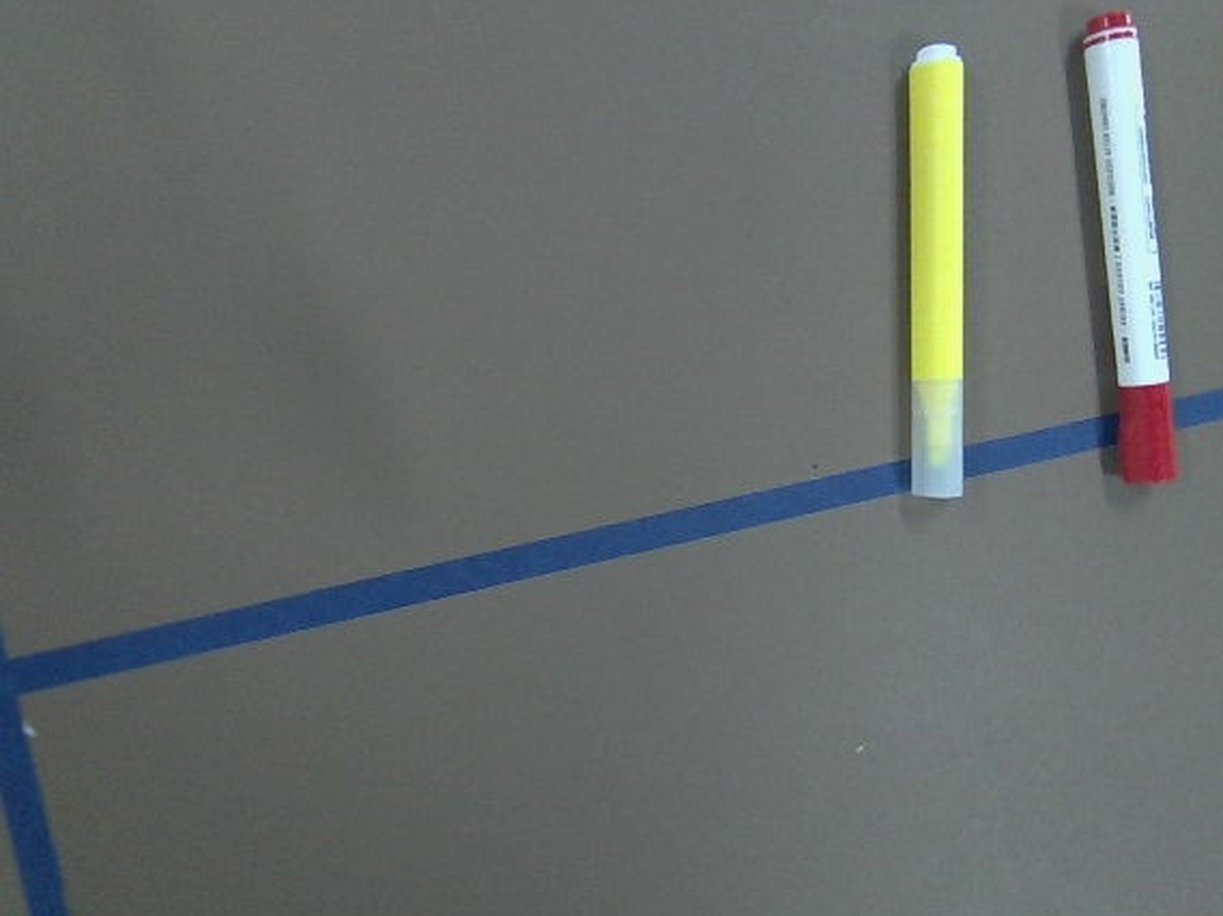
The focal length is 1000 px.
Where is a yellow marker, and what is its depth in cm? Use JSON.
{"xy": [938, 72], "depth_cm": 28.5}
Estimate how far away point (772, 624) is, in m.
0.30
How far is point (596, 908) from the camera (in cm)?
29.3
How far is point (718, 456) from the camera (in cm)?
29.3
